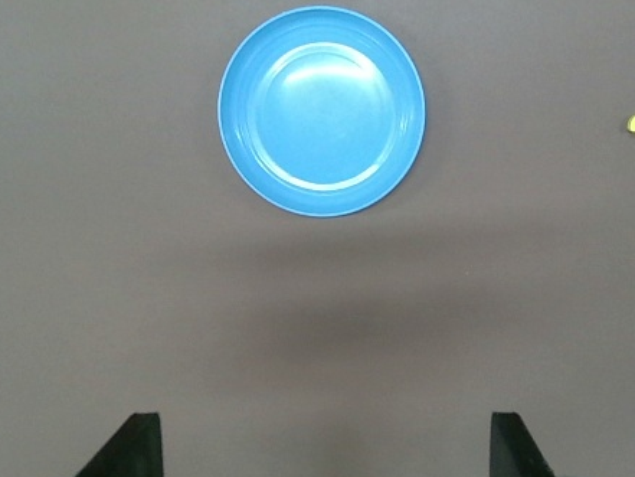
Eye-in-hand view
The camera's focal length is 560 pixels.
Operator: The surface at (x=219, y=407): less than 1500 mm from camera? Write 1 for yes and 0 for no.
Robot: 1
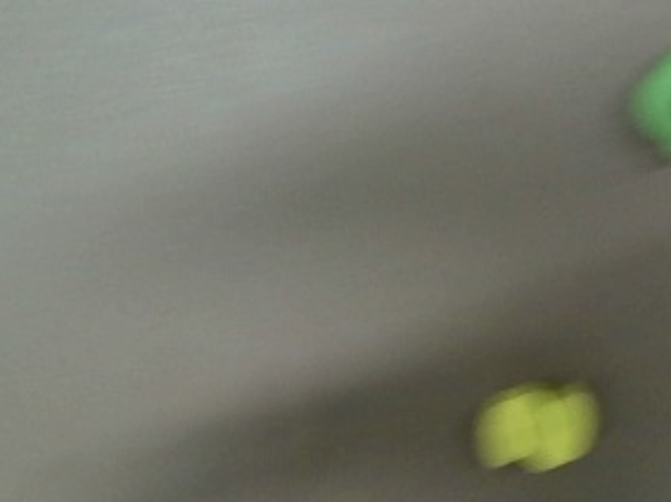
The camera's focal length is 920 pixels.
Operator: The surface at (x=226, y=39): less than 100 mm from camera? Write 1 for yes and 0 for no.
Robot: 0
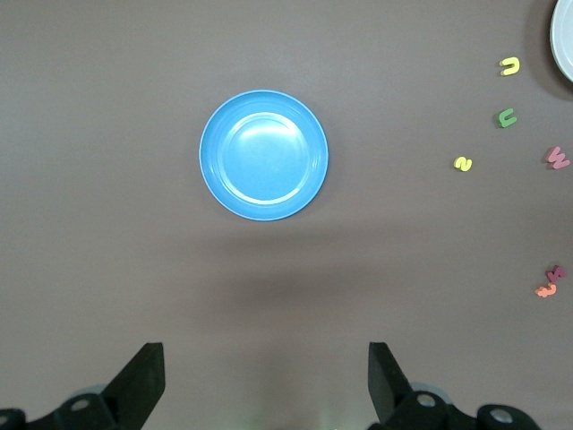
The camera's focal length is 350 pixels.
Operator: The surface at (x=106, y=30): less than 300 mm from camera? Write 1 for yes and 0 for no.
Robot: 0
